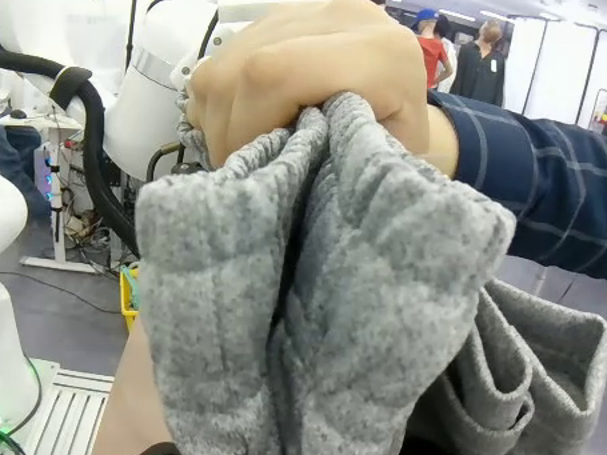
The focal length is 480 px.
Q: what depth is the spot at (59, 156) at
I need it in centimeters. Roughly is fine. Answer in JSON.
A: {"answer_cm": 236}
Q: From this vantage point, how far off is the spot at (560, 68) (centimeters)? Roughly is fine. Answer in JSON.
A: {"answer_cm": 467}
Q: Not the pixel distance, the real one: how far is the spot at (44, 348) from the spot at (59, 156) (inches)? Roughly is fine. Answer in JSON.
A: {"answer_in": 41}
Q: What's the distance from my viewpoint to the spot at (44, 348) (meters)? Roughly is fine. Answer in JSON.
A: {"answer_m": 1.90}
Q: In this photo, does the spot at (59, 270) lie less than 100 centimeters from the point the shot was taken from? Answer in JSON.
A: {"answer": false}
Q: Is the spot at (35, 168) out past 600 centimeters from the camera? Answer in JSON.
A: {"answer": false}
